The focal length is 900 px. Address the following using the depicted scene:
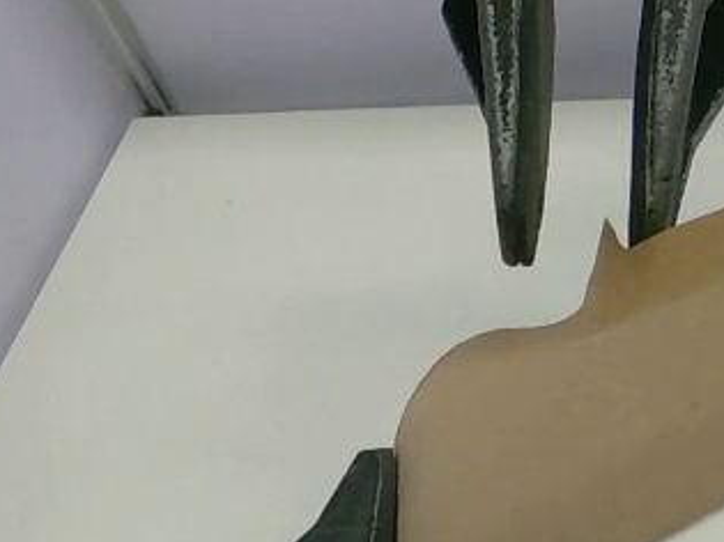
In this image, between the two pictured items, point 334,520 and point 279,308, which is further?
point 279,308

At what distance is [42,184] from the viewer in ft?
3.080

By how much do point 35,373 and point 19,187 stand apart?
7.51 inches

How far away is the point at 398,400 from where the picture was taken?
711mm

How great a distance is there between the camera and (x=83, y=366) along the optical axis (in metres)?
0.836

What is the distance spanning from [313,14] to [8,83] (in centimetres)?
31.0

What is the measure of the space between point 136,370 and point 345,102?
0.401 m

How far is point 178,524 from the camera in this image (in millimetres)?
696

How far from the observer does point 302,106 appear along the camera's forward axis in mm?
1060

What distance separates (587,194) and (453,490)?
72.3 cm

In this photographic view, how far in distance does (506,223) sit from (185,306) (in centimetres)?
73.6

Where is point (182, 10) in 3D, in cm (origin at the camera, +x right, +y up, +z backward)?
(-19.2, 27.7, -100.2)

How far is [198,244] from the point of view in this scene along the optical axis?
35.37 inches

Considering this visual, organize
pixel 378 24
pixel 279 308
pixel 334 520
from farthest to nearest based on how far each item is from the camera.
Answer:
pixel 378 24, pixel 279 308, pixel 334 520

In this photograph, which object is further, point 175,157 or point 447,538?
point 175,157

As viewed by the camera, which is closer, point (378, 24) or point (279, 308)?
point (279, 308)

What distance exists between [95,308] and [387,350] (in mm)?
311

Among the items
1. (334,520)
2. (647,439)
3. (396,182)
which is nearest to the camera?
(647,439)

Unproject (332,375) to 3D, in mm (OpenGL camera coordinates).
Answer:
(-25, -88, -746)

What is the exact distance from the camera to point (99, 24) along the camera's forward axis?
1.016 meters

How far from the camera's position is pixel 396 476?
130mm

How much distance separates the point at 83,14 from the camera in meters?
1.000

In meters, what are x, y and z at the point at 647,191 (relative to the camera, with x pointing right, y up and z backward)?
(0.042, 0.011, -0.132)
